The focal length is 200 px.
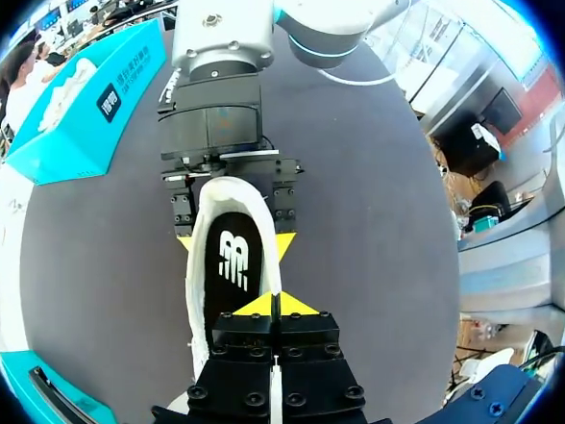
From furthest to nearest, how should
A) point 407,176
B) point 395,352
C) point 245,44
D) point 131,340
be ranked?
point 407,176 > point 395,352 > point 131,340 > point 245,44

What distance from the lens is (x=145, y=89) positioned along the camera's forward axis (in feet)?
1.009

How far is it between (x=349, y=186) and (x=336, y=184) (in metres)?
0.020

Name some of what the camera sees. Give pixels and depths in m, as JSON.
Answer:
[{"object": "black insole", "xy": [233, 259], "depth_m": 0.195}]

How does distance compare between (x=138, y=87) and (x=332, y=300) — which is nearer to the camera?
(x=332, y=300)

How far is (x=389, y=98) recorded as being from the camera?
396 millimetres

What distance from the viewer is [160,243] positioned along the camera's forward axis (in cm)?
22.5

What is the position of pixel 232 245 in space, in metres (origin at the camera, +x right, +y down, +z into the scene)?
(-0.050, 0.034, 0.198)

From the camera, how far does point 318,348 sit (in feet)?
0.223

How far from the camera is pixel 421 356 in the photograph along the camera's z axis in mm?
214

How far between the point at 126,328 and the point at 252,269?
204mm

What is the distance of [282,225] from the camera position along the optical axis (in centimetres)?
19.3

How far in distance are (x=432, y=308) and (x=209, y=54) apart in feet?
1.445

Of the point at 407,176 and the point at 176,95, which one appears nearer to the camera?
the point at 176,95

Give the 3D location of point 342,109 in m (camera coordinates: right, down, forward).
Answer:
(0.117, -0.200, 0.347)

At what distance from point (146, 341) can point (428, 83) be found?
80.91 inches

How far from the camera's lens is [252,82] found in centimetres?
12.8

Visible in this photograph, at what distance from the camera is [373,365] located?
206 millimetres
